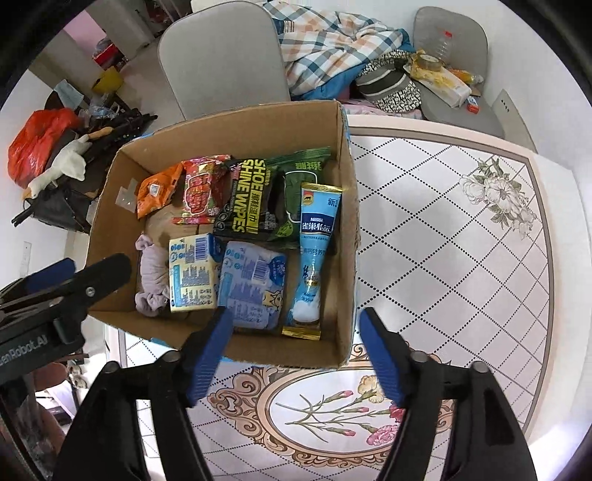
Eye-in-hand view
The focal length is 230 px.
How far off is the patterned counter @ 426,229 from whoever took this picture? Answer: Around 265 mm
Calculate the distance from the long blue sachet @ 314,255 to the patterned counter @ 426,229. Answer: Around 160 mm
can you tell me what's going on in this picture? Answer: a black and blue gripper is held over a table with a floral pattern, near an open cardboard box of snack packets, a blue tube and other small packages, with chairs and clutter behind.
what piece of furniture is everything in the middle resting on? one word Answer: table
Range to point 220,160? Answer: Around 290 mm
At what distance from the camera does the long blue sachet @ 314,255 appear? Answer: Around 233 mm
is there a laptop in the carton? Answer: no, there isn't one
